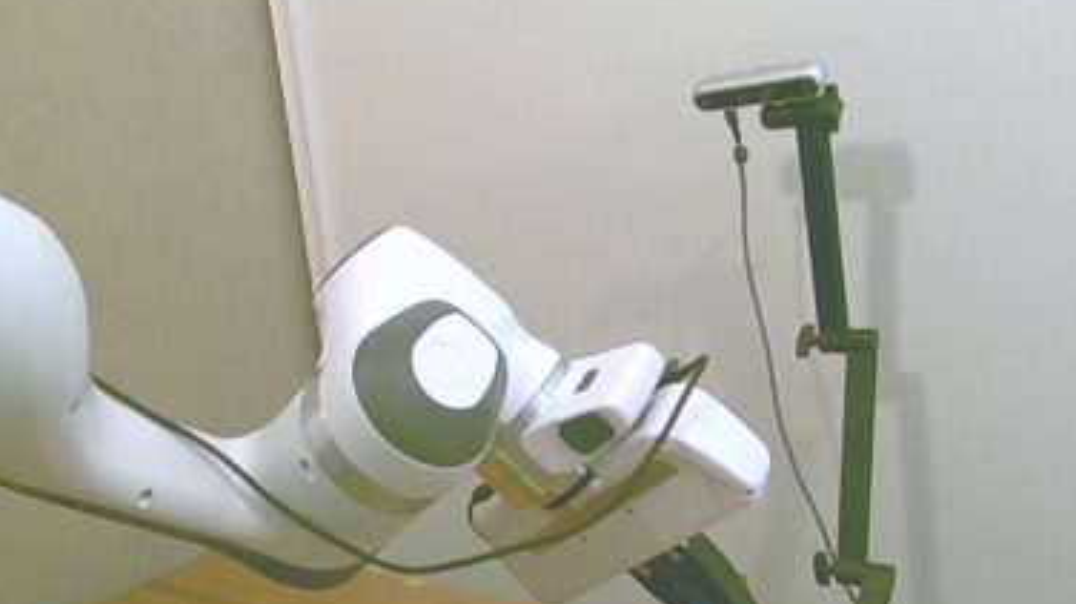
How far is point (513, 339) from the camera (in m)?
0.649
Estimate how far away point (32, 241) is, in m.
0.464
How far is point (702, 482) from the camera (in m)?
0.624
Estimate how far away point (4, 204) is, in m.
0.468
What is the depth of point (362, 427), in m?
0.559
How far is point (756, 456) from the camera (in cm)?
61.6
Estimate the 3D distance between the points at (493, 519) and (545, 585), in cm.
5.8
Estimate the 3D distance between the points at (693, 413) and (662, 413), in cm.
1.8
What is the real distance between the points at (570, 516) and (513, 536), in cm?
4.9
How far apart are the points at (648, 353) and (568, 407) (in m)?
0.055
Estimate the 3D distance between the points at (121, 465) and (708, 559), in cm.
34.7
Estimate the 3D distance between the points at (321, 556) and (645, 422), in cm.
19.1
